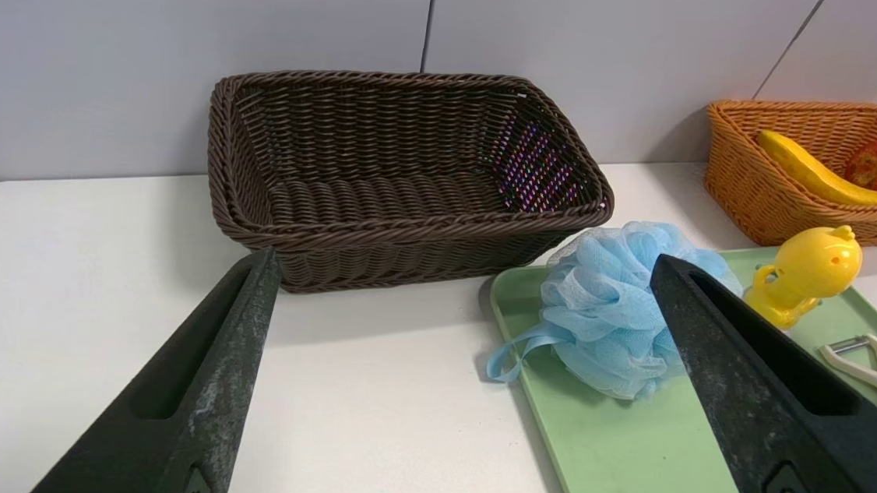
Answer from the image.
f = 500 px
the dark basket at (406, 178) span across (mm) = 187
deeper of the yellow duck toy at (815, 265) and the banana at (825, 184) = banana
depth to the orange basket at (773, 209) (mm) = 500
